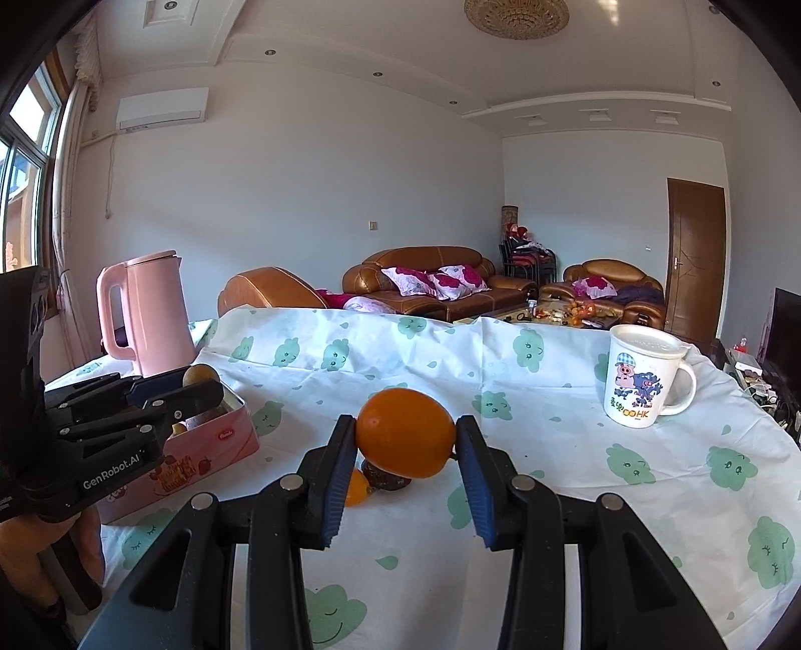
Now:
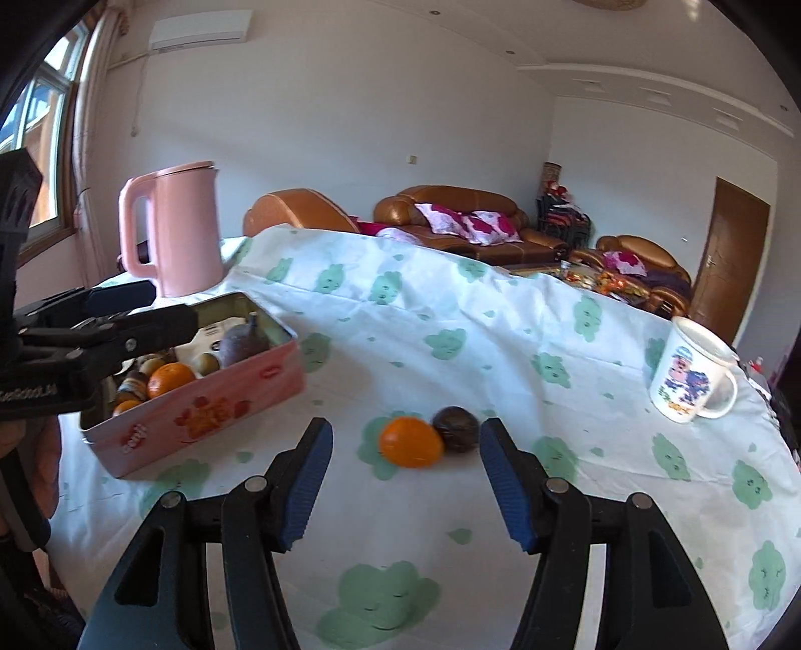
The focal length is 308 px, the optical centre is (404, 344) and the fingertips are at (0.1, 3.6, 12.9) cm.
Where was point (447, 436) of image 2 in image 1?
[373, 477]
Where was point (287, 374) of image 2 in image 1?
[240, 436]
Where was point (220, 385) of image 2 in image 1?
[183, 445]
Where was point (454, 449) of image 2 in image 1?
[381, 488]
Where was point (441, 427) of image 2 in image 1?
[368, 471]
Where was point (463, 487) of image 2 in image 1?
[391, 519]
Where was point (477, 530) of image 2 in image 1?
[404, 557]
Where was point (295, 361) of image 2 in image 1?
[246, 424]
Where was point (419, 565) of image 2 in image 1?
[348, 588]
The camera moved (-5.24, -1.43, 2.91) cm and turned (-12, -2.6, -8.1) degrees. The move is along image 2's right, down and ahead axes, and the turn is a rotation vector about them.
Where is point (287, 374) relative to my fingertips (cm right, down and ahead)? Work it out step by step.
Same point in image 1: (240, 436)
Lens distortion: too large to triangulate
Depth by eye ≈ 23.5 cm
Right of the camera ≈ -9.5 cm
Down from the camera ≈ 2.4 cm
From the fingertips = (right, down, depth) - fingertips = (-9.5, 2.4, 23.5) - (0.1, 3.6, 12.9) = (-9.6, -1.2, 10.6) cm
Between the fingers? no
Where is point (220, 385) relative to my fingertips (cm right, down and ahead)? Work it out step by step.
Same point in image 1: (183, 445)
Lens distortion: too large to triangulate
Depth by eye ≈ 19.1 cm
Right of the camera ≈ -13.2 cm
Down from the camera ≈ 2.9 cm
From the fingertips = (right, down, depth) - fingertips = (-13.2, 2.9, 19.1) - (0.1, 3.6, 12.9) = (-13.3, -0.7, 6.2) cm
Between the fingers? no
